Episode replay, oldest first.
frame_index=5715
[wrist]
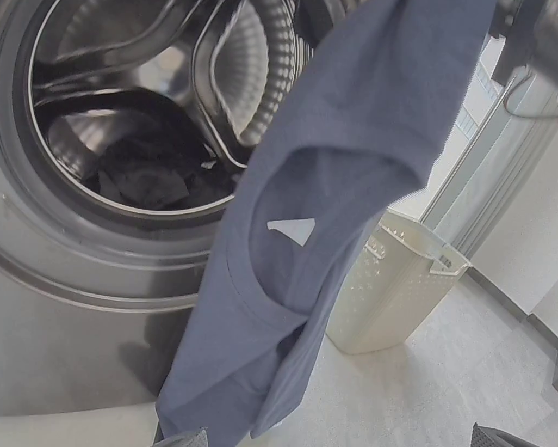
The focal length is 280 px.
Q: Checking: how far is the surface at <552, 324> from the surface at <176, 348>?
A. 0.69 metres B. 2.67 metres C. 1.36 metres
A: B.
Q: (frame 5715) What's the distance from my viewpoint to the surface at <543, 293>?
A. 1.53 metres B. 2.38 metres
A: A.
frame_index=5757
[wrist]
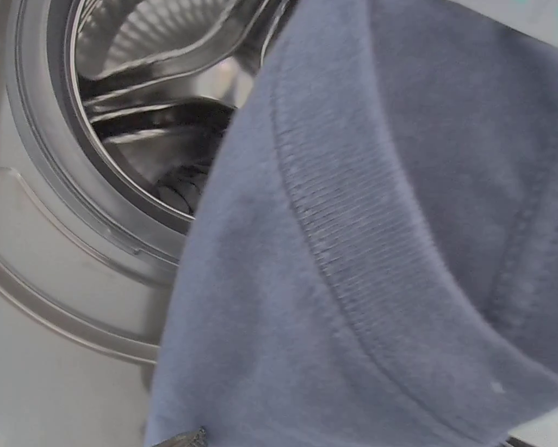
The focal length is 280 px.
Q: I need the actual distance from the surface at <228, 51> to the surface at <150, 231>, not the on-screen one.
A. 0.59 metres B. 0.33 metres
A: B.
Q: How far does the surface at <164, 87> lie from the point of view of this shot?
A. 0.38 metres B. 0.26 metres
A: A.
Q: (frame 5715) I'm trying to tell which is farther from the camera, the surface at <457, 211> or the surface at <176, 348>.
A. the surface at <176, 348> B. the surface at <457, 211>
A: B.
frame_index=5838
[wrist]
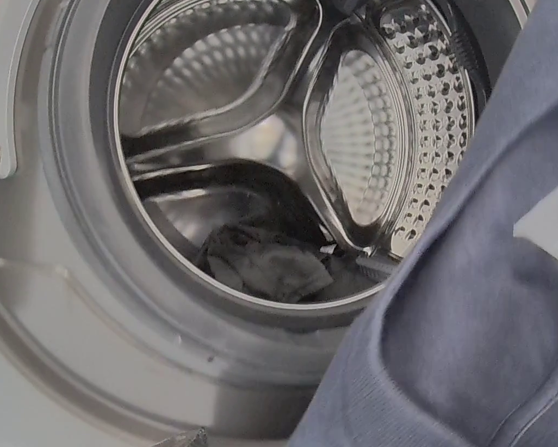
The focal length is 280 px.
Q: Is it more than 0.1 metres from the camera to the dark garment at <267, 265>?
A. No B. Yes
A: B.
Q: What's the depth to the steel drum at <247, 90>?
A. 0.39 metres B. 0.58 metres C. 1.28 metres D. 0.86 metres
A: A.
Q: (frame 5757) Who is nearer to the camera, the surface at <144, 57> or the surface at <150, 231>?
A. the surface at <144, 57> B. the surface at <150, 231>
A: B.
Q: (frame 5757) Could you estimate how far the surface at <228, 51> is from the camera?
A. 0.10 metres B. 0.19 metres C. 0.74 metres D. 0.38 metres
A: D.
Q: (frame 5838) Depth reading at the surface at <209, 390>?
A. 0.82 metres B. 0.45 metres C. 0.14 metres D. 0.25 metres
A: C.
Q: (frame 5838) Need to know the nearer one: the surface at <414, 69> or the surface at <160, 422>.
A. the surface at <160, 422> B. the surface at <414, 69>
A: A.
